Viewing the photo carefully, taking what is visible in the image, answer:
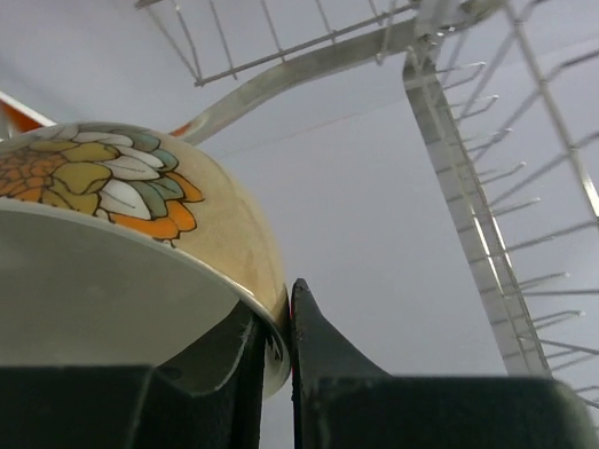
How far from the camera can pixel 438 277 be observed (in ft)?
2.57

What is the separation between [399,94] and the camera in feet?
2.58

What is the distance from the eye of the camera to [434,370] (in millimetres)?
767

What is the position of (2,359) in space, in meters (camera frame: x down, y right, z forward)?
(0.049, -0.108, 0.161)

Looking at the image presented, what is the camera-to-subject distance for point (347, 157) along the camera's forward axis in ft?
2.70

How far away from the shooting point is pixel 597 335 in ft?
2.44

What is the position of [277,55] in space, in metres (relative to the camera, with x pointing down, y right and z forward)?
(-0.129, -0.017, 0.344)

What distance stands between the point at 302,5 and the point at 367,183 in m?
0.43

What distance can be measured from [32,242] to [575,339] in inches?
33.11

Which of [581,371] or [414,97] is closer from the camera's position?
[414,97]

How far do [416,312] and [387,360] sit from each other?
9.8 cm

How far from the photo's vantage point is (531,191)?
30.65 inches

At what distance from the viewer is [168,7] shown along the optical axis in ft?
1.26

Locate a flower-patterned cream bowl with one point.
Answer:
(100, 233)

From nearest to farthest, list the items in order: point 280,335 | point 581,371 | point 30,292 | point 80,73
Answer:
1. point 280,335
2. point 30,292
3. point 80,73
4. point 581,371

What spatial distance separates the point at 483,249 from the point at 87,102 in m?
0.44

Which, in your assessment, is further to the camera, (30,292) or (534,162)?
(534,162)

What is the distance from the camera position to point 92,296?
6.87 inches
